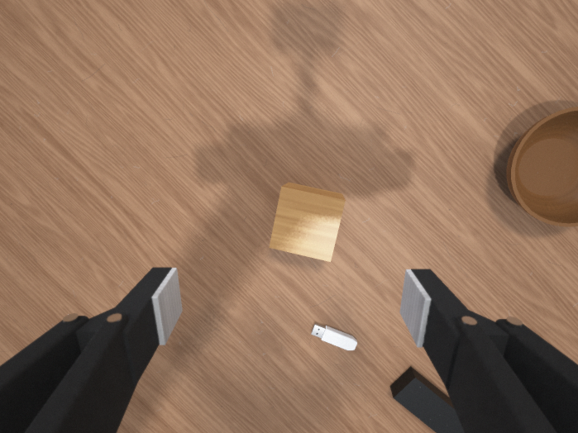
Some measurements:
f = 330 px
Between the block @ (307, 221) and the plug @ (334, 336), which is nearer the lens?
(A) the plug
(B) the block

B

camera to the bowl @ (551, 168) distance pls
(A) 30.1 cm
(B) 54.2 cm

A

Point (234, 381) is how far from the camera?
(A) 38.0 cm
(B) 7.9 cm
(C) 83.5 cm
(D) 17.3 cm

A

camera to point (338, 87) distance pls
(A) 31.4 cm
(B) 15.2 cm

A

